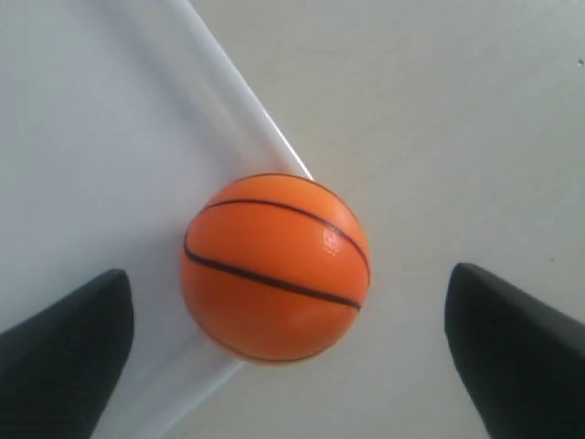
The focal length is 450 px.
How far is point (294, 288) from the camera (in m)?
0.118
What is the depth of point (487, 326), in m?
0.102
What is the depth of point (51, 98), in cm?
15.6
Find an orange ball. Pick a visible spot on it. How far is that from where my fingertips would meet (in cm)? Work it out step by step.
Where the fingertips would meet: at (297, 319), depth ≈ 12.0 cm
Orange ball: at (275, 258), depth ≈ 11.8 cm
Forward = object depth - fingertip depth = 11.8 - 12.0 = -0.2 cm
Right of the fingertips ≈ -0.6 cm
Down from the fingertips ≈ -1.6 cm
Distance = sqrt(forward^2 + right^2 + down^2) = sqrt((-0.2)^2 + (-0.6)^2 + (-1.6)^2) = 1.7 cm
